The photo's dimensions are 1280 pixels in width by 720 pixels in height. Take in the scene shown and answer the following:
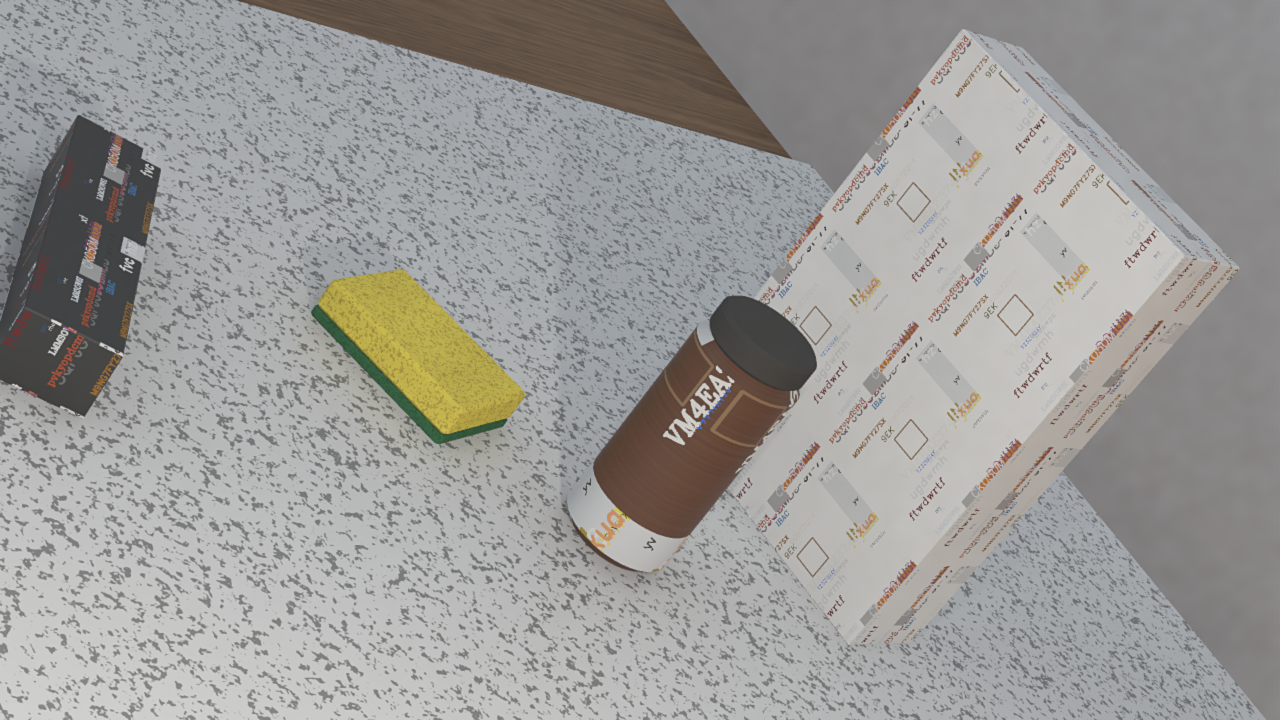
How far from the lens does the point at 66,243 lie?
106.1 cm

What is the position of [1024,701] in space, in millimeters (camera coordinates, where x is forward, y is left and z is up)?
(1360, -217, -193)

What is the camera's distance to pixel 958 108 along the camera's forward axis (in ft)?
4.150

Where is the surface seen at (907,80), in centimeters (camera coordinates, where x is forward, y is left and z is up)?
(421.0, -46.8, 48.9)

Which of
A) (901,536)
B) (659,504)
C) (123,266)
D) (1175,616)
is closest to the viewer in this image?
(123,266)

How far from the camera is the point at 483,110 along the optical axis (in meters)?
1.564

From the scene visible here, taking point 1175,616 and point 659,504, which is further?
point 1175,616

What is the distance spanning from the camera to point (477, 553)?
1139 mm

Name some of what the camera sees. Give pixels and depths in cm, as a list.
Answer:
- sponge (418, 354): 120.3 cm

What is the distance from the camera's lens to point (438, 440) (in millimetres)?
1194

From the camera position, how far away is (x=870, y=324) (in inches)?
50.85

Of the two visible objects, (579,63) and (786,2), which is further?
(786,2)

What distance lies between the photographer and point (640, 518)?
118.6 centimetres

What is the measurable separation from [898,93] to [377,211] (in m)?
2.949

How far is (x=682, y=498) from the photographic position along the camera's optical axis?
1181 mm

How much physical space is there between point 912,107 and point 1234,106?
260.0 cm

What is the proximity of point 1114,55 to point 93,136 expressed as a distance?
9.773 ft

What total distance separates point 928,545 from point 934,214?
17.4cm
